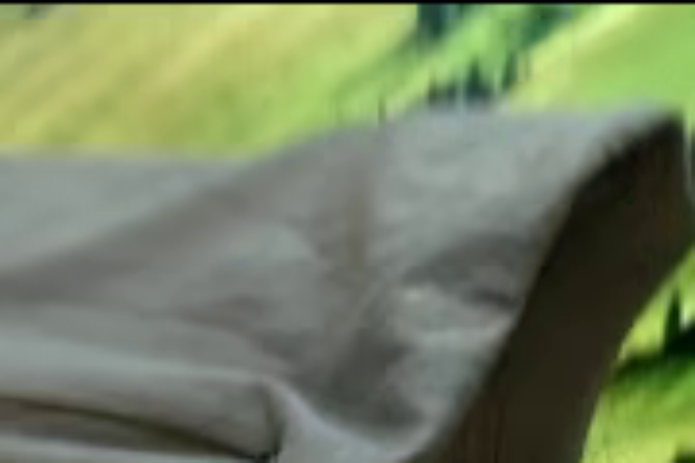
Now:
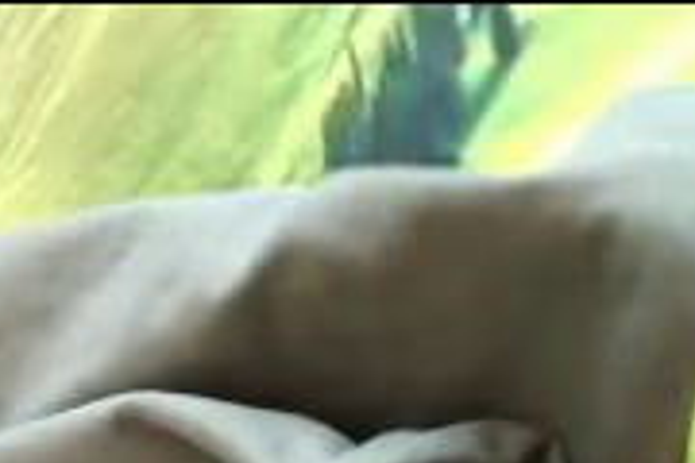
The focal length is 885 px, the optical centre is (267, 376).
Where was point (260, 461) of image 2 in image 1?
moved
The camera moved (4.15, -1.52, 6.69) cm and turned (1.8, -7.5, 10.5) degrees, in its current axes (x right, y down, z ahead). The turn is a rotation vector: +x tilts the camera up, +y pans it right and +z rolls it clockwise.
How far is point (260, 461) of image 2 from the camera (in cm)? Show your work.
Match in image 1: it moved, so can't triangulate
Estimated depth ≈ 13.7 cm
